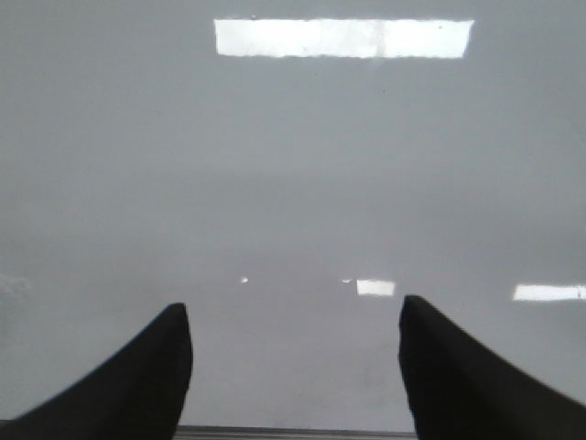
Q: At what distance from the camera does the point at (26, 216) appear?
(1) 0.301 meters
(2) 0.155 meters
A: 1
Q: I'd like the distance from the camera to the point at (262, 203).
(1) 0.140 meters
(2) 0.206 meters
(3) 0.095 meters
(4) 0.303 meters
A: 4
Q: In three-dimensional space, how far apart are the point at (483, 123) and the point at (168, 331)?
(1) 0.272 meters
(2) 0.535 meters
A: 1
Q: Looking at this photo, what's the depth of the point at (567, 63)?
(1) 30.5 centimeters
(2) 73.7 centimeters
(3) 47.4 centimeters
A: 1
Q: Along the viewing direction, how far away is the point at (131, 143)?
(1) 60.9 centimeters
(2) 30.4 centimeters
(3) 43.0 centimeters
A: 2
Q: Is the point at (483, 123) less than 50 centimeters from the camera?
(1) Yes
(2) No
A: 1
